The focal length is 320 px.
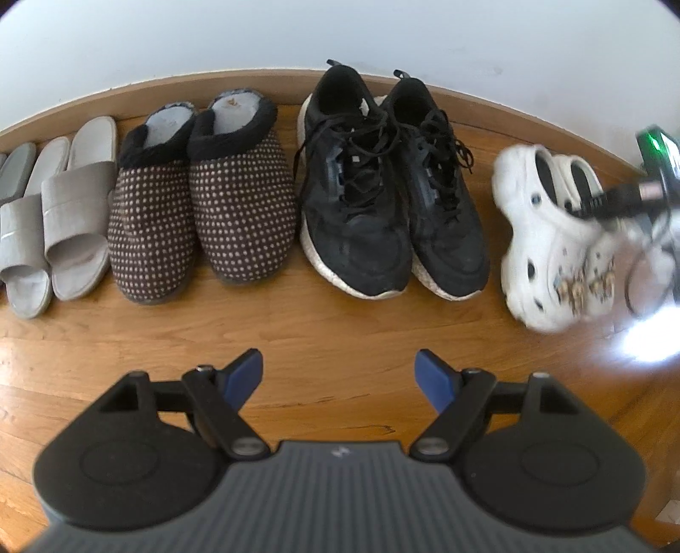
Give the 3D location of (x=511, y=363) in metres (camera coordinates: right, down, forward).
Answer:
(0.210, 0.115, 0.321)

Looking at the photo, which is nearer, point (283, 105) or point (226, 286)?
point (226, 286)

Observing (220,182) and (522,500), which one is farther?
(220,182)

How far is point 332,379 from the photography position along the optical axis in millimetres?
283

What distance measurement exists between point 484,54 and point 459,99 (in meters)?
0.089

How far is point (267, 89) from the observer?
34.6cm

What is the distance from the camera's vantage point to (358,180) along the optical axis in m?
0.271

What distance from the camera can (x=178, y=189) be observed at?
247 millimetres

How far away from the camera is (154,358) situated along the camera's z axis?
256mm

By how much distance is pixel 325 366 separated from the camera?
0.285m

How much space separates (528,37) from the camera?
0.265 m

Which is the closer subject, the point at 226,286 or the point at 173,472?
the point at 173,472

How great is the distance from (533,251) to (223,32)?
425 millimetres

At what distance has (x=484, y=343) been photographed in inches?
12.65

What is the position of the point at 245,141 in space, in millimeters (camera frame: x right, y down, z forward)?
(-87, -118, 253)

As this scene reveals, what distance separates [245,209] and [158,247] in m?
0.086

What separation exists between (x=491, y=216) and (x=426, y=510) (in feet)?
1.389

